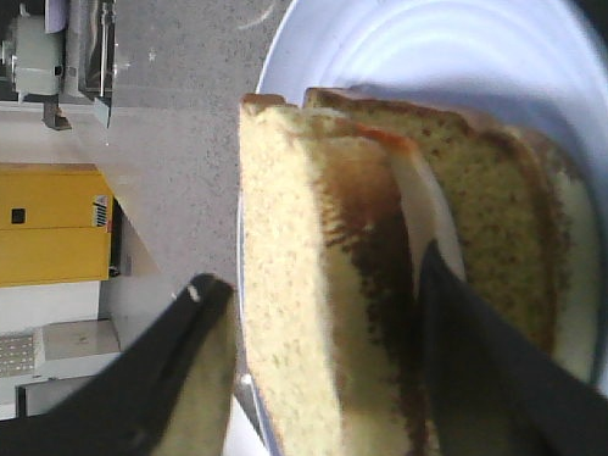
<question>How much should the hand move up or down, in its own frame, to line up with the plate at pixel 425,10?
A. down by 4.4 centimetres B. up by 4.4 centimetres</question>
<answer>B</answer>
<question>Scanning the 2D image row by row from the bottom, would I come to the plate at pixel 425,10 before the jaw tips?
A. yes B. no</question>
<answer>B</answer>
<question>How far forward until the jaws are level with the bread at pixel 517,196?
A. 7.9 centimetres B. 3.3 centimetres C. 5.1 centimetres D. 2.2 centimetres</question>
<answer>B</answer>
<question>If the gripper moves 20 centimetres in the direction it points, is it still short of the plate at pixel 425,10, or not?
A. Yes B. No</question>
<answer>B</answer>
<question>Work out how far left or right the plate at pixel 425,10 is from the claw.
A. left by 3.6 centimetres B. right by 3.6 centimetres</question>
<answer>B</answer>
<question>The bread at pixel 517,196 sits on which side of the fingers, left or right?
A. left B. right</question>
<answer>B</answer>
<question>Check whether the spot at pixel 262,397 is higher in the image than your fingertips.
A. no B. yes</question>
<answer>A</answer>
